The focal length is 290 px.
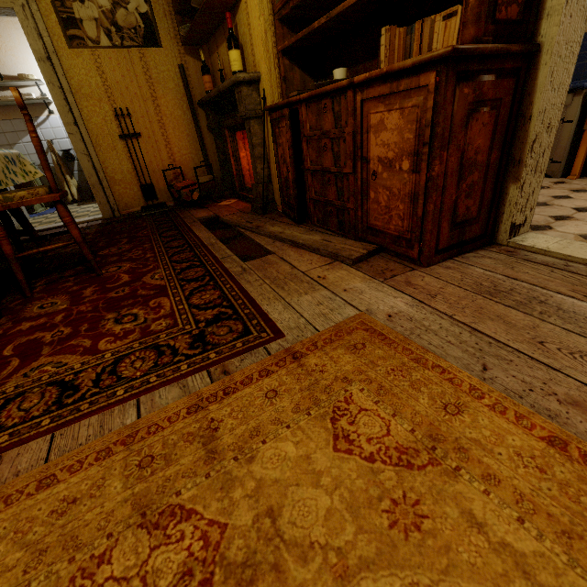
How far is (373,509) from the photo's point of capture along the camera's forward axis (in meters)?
0.63

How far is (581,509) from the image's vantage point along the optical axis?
585 millimetres

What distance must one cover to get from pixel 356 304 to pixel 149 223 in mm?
2899

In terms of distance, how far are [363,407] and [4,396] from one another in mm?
1289

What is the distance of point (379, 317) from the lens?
1.26 meters

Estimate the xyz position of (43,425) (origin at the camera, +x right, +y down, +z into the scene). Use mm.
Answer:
(-801, 422, 940)

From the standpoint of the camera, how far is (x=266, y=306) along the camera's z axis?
56.9 inches

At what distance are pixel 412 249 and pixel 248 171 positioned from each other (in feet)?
10.0

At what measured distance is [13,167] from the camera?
228cm

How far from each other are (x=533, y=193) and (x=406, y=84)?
989 millimetres

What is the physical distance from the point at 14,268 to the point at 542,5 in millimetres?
3048

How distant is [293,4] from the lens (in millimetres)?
2104

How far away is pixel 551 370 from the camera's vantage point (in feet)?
2.99

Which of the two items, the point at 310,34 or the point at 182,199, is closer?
the point at 310,34

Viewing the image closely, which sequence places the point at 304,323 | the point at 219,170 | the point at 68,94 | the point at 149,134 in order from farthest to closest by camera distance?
the point at 219,170 > the point at 149,134 > the point at 68,94 > the point at 304,323

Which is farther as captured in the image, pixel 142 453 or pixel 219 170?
pixel 219 170

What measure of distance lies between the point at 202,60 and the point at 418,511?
179 inches

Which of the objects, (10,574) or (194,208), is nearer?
(10,574)

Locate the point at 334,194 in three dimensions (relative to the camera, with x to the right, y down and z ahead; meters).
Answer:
(0.30, -0.73, 2.18)

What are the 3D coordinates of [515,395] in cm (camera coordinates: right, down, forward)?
(64, 30, 85)

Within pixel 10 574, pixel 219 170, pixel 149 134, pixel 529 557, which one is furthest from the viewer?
pixel 219 170

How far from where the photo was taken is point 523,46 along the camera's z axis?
1285 mm

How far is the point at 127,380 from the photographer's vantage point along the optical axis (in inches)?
42.5
